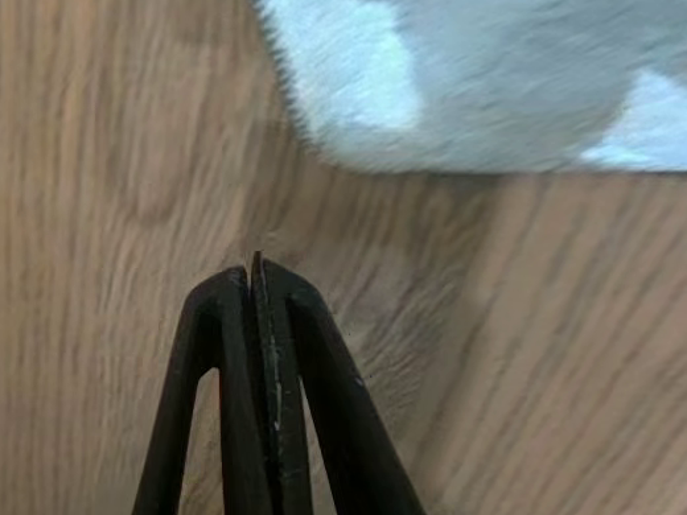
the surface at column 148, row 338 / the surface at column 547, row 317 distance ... 5.9 inches
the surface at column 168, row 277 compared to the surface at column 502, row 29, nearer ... the surface at column 502, row 29
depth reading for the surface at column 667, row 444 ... 11.9 inches
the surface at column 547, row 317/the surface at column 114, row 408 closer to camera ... the surface at column 547, row 317
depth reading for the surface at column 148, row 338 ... 13.1 inches
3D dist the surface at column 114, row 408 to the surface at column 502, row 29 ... 9.2 inches
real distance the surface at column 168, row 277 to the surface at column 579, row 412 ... 6.0 inches
